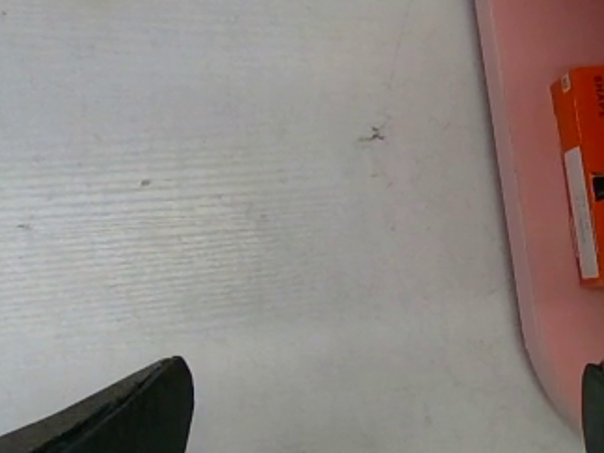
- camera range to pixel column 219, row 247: 33.8 cm
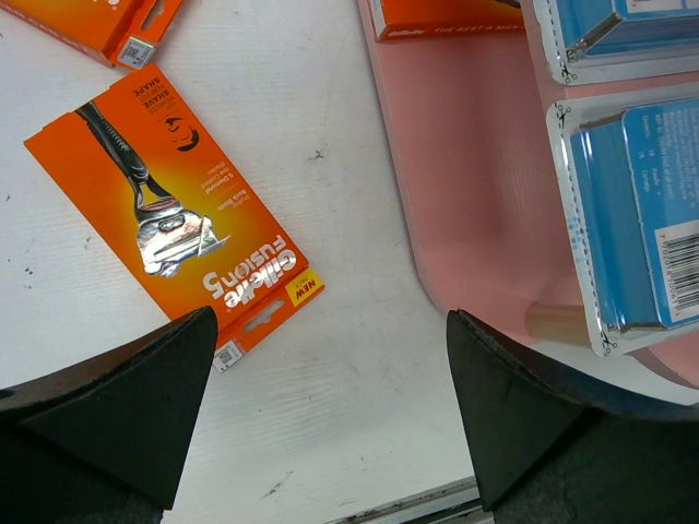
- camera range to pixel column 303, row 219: 33.7 cm
